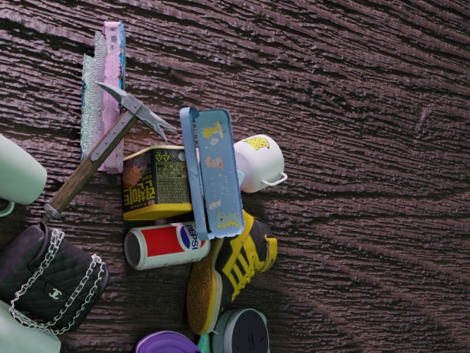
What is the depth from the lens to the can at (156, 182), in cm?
103.9
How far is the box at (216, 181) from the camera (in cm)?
103.1
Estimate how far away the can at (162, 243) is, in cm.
107.9
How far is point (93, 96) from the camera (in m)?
0.995
